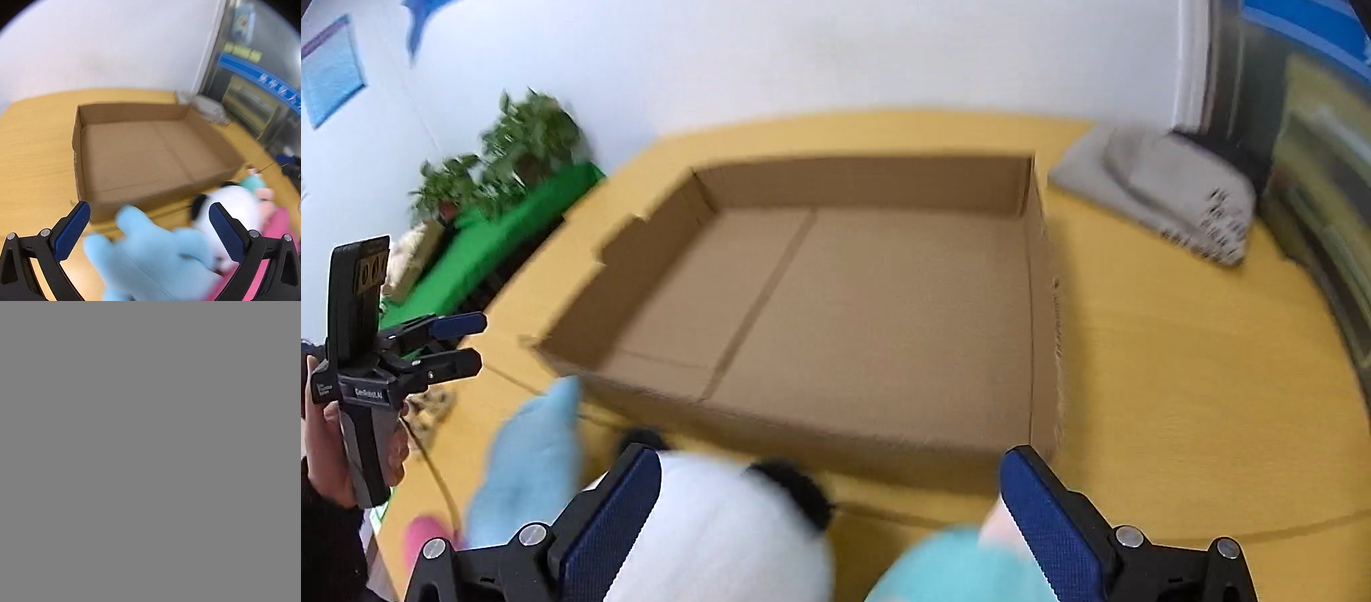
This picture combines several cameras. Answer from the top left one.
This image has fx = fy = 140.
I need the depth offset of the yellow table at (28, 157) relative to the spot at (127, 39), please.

-12.0 inches.

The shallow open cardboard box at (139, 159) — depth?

14.9 inches.

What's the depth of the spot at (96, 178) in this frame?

12.1 inches.

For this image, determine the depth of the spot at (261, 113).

26.5 inches.

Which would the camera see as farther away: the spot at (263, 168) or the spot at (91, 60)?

The spot at (91, 60).

